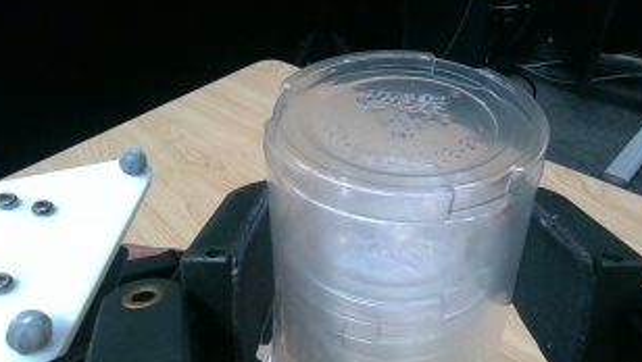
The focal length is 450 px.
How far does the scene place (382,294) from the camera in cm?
7.2

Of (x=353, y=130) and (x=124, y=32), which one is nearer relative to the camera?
(x=353, y=130)

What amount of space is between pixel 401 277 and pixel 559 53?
6.941ft

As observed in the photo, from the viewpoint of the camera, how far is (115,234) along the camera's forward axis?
12.1cm

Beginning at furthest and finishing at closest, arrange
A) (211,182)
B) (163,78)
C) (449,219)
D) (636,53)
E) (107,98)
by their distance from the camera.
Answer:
(636,53) → (163,78) → (107,98) → (211,182) → (449,219)

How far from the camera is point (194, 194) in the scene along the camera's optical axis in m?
0.409

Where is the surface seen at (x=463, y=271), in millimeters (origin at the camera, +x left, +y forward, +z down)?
(-23, 72, 15)

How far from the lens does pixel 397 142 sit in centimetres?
7.3

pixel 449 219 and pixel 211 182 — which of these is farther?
pixel 211 182

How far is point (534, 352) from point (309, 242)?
9.73 inches

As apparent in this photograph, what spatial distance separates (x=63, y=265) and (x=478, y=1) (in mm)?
1515

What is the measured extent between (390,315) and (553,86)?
6.267ft

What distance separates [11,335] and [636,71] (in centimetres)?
211.8

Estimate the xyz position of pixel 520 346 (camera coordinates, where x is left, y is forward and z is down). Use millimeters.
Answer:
(-121, 266, 101)

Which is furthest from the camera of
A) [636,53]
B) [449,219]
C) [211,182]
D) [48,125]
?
[636,53]

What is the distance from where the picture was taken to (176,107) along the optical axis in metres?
0.537

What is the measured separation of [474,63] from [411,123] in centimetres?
158.9

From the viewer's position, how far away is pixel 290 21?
1.272m

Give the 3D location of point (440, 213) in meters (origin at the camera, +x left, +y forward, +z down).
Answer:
(-0.018, 0.065, 0.005)

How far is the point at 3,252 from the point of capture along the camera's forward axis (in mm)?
101

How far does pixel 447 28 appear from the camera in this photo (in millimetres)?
1474

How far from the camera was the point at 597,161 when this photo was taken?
134.8cm

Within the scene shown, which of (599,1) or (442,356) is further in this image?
(599,1)
